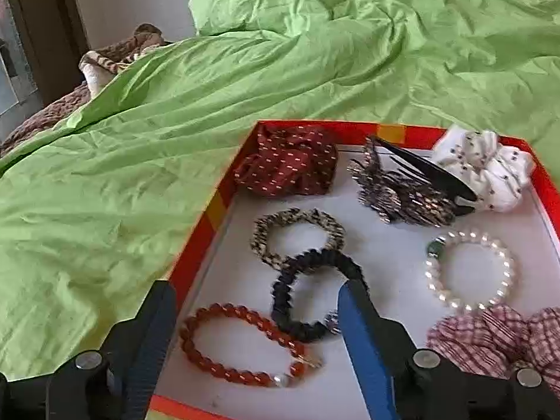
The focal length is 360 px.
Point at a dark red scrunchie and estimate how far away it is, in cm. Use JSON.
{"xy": [296, 160], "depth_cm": 26.9}
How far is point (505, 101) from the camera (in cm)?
36.9
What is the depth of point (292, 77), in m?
0.45
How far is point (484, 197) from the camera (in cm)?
23.0
